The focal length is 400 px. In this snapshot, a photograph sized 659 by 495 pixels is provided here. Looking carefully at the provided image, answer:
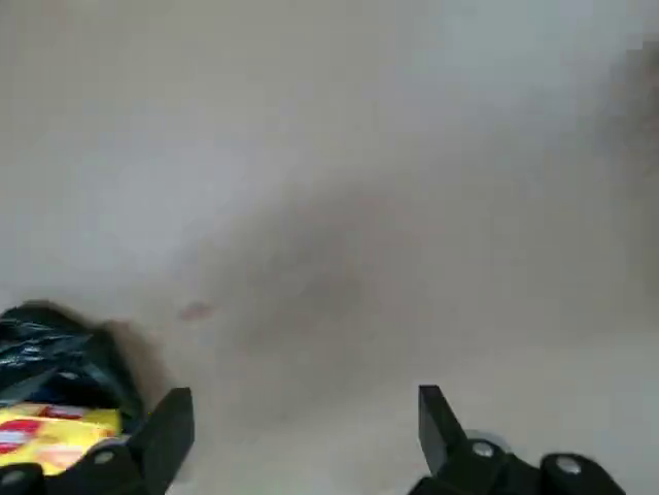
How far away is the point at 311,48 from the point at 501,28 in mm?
197

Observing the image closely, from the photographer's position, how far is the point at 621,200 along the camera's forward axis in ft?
1.410

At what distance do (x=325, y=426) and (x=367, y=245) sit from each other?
11.55 inches

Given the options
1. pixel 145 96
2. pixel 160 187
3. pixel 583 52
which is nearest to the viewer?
pixel 583 52

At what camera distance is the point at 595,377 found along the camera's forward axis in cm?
50.0

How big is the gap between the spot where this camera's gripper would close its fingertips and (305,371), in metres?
0.434

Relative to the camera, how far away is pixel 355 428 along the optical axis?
23.21 inches

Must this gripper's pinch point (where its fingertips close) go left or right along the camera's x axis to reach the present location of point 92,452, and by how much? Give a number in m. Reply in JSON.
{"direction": "left", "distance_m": 0.053}

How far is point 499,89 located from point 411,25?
0.114 meters

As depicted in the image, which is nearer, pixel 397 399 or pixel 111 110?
pixel 111 110

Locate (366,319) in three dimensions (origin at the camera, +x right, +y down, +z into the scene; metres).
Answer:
(0.046, 0.092, 0.528)

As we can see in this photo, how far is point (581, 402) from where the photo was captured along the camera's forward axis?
51.4 cm

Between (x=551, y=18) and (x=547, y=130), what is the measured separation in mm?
107

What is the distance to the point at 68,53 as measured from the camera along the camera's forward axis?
483mm

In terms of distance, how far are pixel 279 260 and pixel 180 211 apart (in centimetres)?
14.6

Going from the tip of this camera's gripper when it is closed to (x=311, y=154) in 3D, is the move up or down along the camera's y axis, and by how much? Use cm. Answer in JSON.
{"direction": "up", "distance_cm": 16.7}

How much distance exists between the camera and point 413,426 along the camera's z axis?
0.570 metres

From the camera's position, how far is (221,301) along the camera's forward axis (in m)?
0.557

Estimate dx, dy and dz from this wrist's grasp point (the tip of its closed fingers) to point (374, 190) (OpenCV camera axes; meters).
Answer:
(0.060, -0.124, 0.317)

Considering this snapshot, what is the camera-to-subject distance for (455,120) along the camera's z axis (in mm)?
433

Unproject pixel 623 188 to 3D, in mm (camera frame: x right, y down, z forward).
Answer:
(315, -66, 426)

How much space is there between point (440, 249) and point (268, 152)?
238 millimetres

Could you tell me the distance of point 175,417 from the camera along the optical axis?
12.7 centimetres

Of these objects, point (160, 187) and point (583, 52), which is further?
point (160, 187)

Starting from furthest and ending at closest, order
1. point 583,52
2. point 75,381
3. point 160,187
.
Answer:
point 75,381 → point 160,187 → point 583,52

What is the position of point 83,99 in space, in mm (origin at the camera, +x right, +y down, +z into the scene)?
(-311, -189, 498)

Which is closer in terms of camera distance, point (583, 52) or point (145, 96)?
point (583, 52)
